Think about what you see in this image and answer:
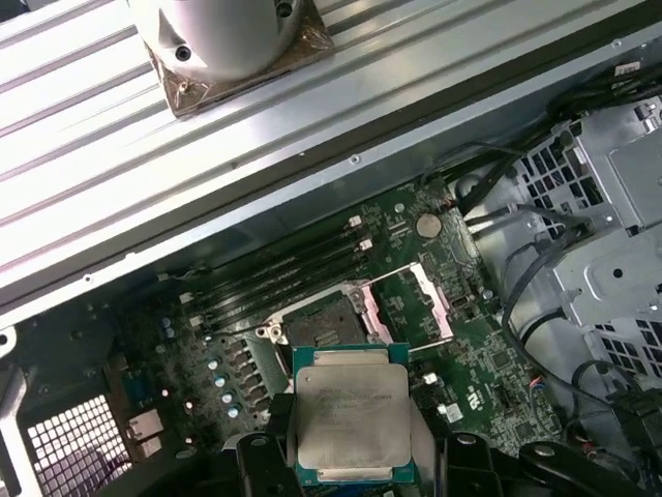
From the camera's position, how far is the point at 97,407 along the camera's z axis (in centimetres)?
28.7

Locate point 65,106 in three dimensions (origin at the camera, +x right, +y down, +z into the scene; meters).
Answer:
(-0.241, -0.135, 0.373)

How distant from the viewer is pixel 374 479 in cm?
15.5

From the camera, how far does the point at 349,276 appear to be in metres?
0.337

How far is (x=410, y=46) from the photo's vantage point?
37.0 centimetres

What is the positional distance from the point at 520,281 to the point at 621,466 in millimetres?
168

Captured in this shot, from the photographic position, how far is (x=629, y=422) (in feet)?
0.882

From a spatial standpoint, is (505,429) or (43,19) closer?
(505,429)

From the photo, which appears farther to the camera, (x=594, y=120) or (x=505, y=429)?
(x=505, y=429)

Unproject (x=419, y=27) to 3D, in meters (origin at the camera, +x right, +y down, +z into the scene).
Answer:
(0.083, -0.205, 0.371)

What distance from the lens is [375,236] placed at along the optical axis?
34.0cm

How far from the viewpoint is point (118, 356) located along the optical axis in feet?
1.026

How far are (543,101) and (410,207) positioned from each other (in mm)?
121

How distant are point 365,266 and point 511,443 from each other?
0.183 metres

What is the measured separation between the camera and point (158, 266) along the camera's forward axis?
0.895 feet

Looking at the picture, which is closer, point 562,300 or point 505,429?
point 562,300

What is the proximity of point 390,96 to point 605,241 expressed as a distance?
20.8 centimetres
